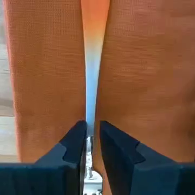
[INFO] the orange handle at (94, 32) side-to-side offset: Left by 0.002 m.
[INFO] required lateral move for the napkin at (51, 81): Left.
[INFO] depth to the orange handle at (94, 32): 0.091 m.
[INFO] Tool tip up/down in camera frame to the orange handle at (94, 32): Up.
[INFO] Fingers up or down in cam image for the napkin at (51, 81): Up.
